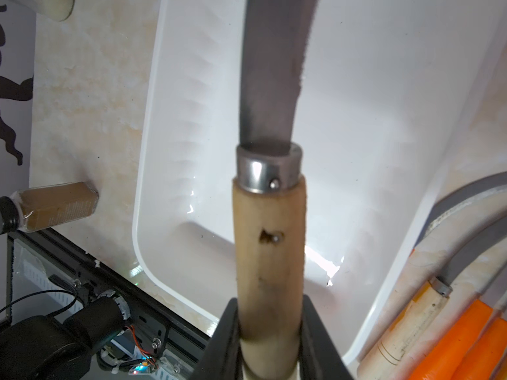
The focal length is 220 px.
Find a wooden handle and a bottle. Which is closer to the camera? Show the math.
Wooden handle: at (268, 217), depth ≈ 5.7 cm
Bottle: at (35, 208), depth ≈ 28.3 cm
Depths: 5.7 < 28.3
Answer: wooden handle
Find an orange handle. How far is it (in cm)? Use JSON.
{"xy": [432, 375], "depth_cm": 21.8}
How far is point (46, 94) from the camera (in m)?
0.36
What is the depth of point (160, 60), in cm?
20.0
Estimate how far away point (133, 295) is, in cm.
35.5
